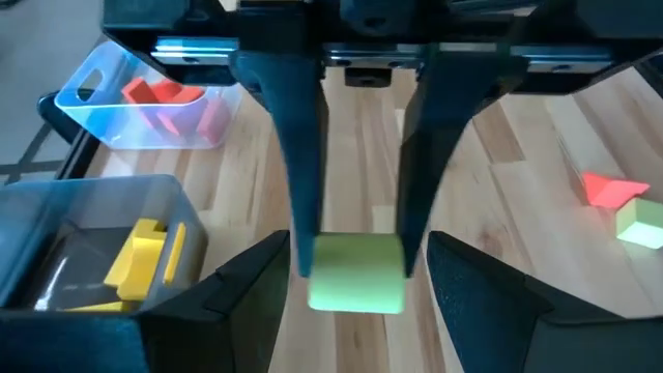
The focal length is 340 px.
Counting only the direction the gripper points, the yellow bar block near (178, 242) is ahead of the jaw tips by 15.9 centimeters.
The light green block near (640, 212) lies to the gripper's right.
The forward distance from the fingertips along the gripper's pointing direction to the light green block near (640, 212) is 16.9 centimeters.
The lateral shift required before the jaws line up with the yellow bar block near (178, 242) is 14.5 centimeters left.
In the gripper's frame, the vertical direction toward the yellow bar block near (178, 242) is down.
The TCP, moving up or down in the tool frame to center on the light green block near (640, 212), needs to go 6.2 centimeters down.
